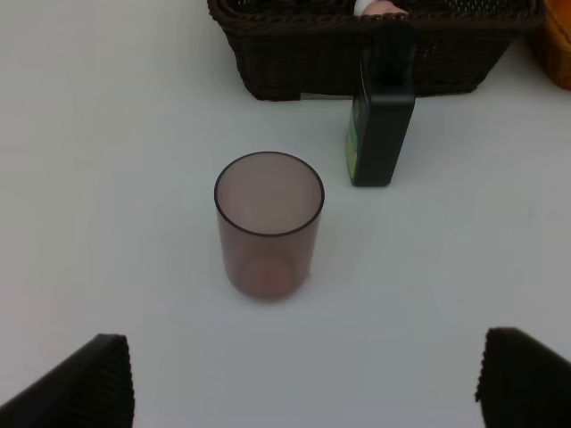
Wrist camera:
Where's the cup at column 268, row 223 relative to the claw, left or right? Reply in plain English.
Compared with the jaws, the cup at column 268, row 223 is off to the left.
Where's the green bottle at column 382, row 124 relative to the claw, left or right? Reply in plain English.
Compared with the jaws, the green bottle at column 382, row 124 is off to the right.
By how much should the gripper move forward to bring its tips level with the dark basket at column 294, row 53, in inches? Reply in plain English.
The gripper's remaining advance to be level with the dark basket at column 294, row 53 is 15.6 inches.
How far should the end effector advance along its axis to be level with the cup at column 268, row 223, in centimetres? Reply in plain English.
Along where the gripper points, the separation between its tips and the cup at column 268, row 223 is 27.4 centimetres.
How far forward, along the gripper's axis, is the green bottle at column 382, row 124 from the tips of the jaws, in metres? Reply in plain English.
The green bottle at column 382, row 124 lies ahead of the gripper tips, along the gripper axis, by 0.297 metres.
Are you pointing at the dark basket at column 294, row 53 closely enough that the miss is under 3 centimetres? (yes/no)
yes
